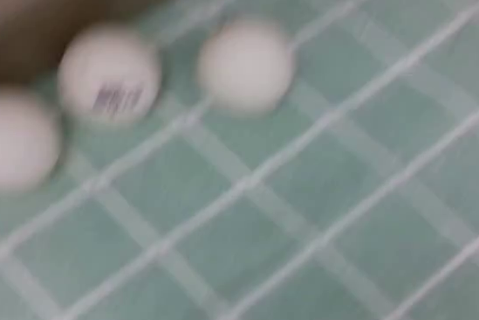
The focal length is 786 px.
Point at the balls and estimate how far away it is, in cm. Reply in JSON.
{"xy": [109, 74], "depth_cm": 28.9}
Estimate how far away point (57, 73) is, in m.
0.312
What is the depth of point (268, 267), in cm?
28.2
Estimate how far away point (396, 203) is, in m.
0.290
